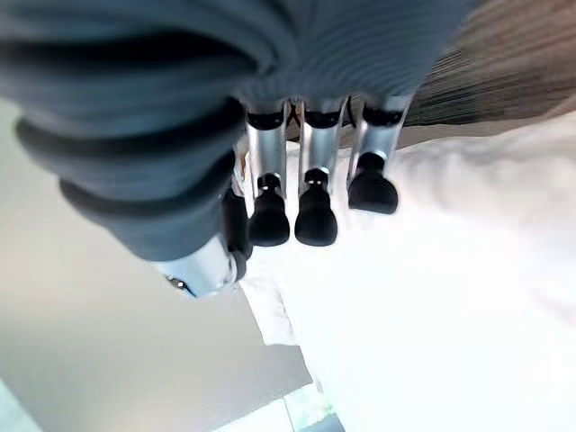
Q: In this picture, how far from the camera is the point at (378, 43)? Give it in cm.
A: 6.1 centimetres
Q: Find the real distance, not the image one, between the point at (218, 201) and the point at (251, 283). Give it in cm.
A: 93.3 centimetres
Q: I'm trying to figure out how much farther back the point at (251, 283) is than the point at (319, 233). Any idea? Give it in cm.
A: 85.3 centimetres
